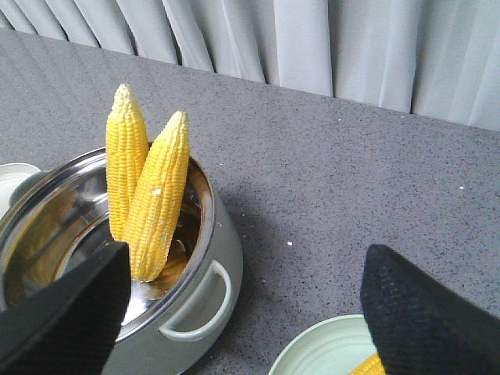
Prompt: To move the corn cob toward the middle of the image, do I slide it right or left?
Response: Right

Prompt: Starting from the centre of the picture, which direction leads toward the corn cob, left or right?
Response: Left

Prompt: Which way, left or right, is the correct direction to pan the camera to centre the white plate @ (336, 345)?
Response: Right

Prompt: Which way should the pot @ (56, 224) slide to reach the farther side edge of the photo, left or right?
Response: Right

